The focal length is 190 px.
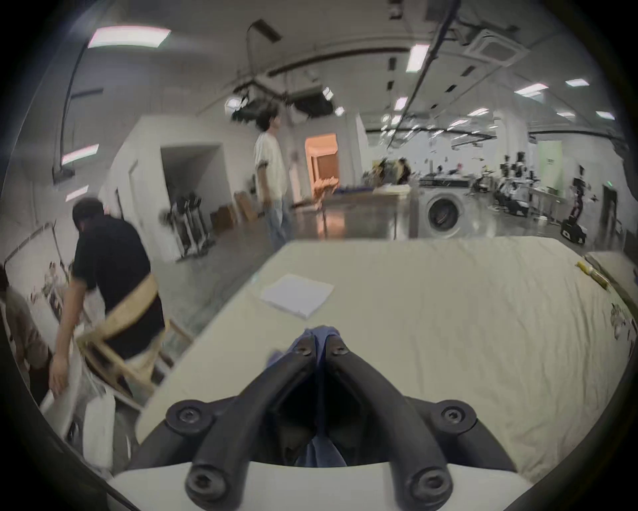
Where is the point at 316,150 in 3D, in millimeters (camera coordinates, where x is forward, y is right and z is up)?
(6587, -116, 4068)

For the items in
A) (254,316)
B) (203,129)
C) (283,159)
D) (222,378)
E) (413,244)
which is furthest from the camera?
(283,159)

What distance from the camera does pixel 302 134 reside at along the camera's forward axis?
5.953 m

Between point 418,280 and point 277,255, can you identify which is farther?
point 277,255

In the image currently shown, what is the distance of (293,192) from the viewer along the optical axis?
6288 mm

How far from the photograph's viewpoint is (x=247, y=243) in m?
3.322

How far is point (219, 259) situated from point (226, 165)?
3126mm

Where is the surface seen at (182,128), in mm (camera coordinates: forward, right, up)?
(2876, -3100, 2882)

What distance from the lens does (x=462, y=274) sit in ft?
1.917

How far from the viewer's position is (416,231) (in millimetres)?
1838

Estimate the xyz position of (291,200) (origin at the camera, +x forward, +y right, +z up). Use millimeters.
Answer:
(6272, -973, 1923)

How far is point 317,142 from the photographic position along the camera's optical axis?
6.245 metres

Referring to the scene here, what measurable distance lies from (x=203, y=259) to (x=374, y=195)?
288.5 centimetres

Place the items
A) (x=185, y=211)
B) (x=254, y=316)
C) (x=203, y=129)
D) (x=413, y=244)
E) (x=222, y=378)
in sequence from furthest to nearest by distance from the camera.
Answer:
(x=203, y=129) → (x=185, y=211) → (x=413, y=244) → (x=254, y=316) → (x=222, y=378)

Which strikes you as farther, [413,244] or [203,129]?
[203,129]

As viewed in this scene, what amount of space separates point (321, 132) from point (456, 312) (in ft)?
23.097

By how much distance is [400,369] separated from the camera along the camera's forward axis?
12.97 inches

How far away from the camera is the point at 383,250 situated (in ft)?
2.887

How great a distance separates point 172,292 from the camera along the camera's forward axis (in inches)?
76.67

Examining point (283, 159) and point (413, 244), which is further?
point (283, 159)

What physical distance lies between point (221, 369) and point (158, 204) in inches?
156.87

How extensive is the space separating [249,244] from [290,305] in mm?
2963

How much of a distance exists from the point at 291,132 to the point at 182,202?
4.874 m
